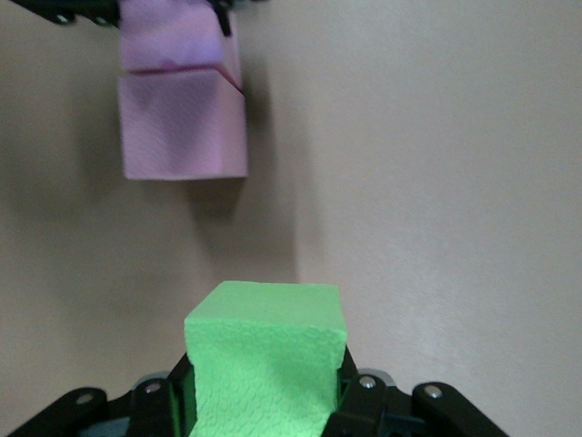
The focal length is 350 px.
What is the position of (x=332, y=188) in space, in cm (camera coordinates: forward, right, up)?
(25.3, 2.8, 2.3)

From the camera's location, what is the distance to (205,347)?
0.126 metres

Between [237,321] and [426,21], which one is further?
[426,21]

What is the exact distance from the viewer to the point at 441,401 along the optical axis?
0.332ft

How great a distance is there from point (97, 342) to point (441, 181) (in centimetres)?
29.3

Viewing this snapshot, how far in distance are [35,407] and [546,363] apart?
40.2cm

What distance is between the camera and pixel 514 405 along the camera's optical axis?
0.834 feet

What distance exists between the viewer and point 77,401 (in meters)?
0.103

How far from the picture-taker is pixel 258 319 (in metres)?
0.126

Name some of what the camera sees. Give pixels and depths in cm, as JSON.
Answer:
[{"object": "green block", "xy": [264, 365], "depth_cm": 12.5}]

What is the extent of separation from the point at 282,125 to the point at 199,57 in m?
0.073

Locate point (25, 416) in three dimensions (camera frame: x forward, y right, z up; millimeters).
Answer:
(293, -224, -164)

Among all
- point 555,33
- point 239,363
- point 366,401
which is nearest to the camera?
point 366,401

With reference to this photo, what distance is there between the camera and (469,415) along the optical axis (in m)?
0.095

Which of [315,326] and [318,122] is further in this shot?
[318,122]

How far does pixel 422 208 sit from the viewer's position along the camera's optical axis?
0.815ft

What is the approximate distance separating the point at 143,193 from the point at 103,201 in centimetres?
3.3

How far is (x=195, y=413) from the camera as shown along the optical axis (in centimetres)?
13.1
